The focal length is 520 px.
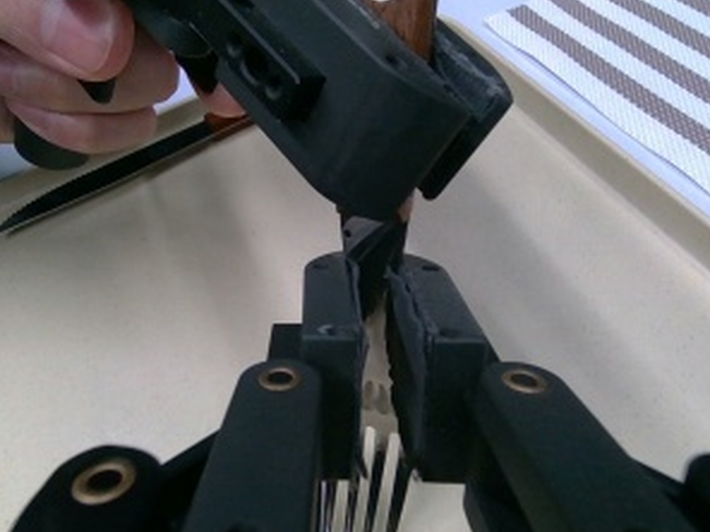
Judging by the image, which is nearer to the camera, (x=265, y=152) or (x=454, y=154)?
(x=454, y=154)

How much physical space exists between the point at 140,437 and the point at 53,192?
12.8 cm

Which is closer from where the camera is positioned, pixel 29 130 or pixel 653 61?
pixel 29 130

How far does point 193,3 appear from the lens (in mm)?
82

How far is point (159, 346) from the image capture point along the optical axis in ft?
0.617

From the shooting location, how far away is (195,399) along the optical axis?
0.577 feet

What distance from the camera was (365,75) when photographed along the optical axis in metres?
0.073

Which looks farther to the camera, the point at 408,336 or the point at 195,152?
the point at 195,152

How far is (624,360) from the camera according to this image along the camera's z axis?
0.167 meters

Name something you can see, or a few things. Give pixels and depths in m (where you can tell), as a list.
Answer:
- tray (109, 329): 0.194 m
- tines (363, 492)
- dark knife (109, 183): 0.230 m

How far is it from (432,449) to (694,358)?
0.129 metres

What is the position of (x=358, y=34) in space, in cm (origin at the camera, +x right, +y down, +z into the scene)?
(0.0, -3.3, 7.5)

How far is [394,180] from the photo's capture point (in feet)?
0.262

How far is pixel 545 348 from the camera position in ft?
0.564

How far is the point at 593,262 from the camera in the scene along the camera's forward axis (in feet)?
0.611

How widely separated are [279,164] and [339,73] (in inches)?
6.28

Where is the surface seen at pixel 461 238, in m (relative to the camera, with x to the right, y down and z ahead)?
(0.039, -0.010, 0.198)

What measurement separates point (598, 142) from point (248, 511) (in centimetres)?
19.7
